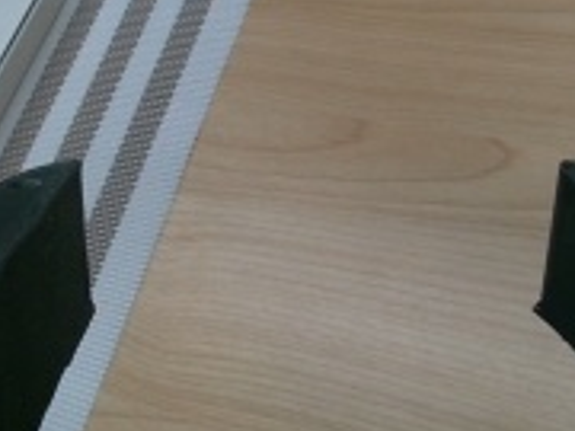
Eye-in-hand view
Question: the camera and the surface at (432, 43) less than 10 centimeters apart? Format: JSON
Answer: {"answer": false}

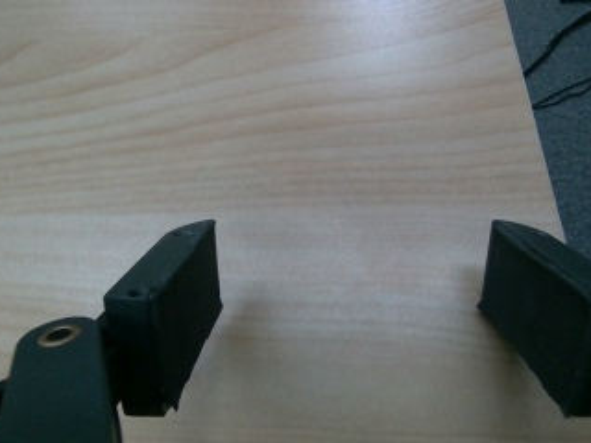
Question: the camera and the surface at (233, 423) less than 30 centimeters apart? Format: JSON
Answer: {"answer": true}

